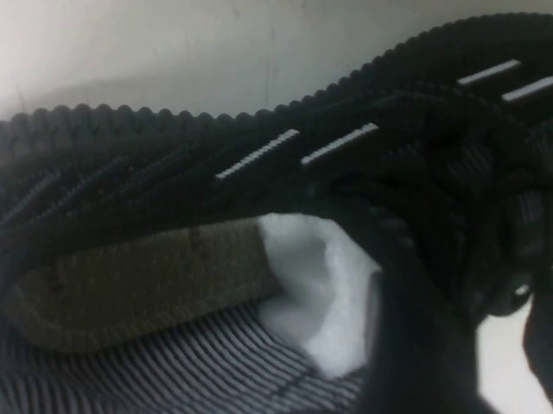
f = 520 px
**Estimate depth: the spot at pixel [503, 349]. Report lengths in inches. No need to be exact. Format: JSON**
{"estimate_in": 11}

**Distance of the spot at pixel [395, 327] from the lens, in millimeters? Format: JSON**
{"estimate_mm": 90}

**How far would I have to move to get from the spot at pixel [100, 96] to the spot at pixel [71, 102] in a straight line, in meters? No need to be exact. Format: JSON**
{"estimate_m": 0.01}

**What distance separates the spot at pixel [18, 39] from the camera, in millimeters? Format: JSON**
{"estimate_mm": 158}

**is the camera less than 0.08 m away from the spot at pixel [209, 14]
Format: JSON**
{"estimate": false}

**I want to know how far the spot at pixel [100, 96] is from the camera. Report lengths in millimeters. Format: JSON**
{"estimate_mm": 170}

